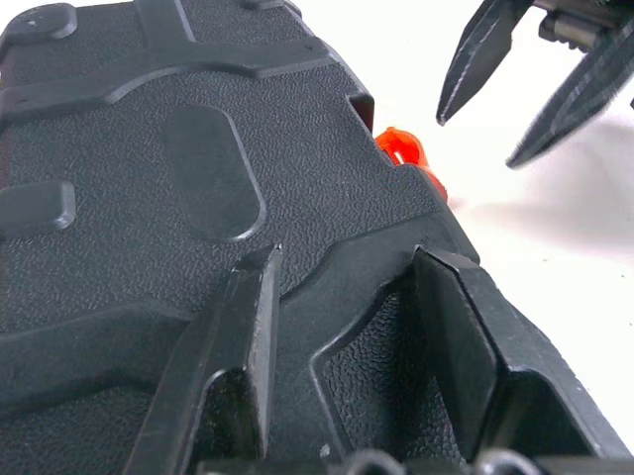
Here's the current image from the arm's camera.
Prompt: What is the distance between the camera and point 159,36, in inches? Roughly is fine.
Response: 6 in

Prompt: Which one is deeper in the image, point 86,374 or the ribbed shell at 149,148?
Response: The ribbed shell at 149,148

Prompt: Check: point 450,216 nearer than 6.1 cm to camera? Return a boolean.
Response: False

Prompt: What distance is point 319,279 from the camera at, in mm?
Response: 107 mm

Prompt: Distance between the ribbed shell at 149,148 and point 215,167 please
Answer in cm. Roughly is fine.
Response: 2 cm

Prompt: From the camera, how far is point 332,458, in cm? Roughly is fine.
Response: 8 cm

